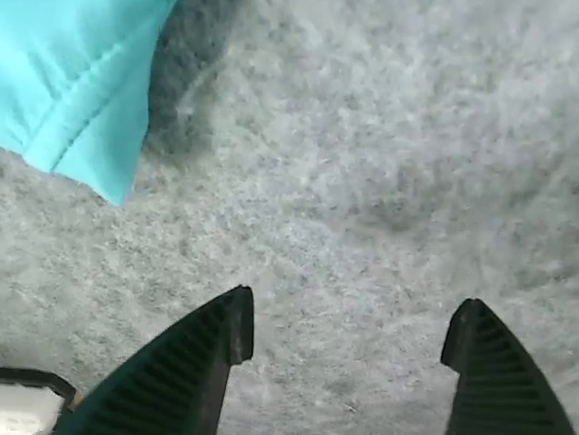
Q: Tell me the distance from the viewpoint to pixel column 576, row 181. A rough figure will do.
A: about 0.13 m
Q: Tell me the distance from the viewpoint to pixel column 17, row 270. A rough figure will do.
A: about 0.19 m
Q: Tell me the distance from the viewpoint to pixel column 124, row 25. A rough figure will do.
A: about 0.11 m
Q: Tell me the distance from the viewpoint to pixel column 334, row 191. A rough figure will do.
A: about 0.15 m
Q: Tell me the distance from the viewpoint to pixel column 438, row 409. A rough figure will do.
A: about 0.20 m
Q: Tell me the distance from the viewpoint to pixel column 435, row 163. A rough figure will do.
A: about 0.13 m
